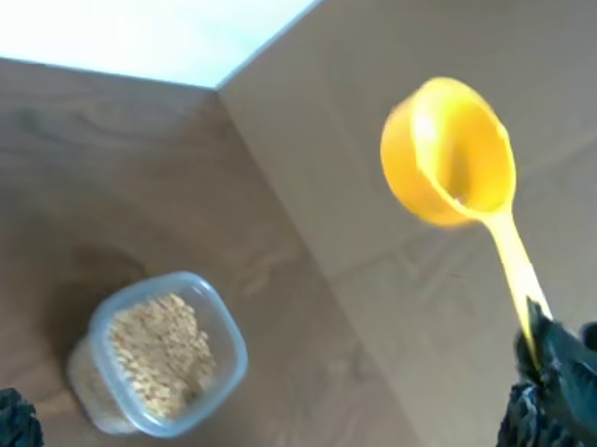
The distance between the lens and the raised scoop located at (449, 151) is 239 mm.
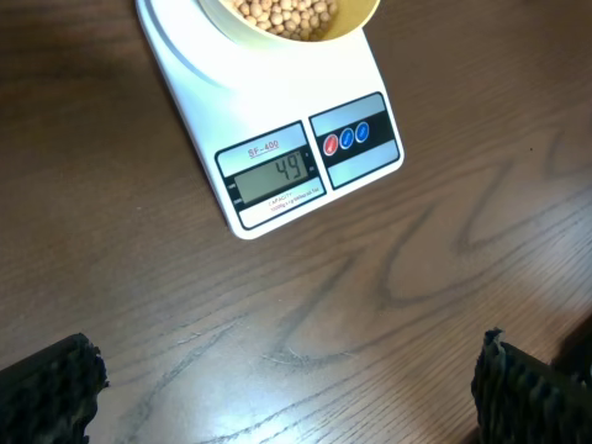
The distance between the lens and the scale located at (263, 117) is 267 mm.
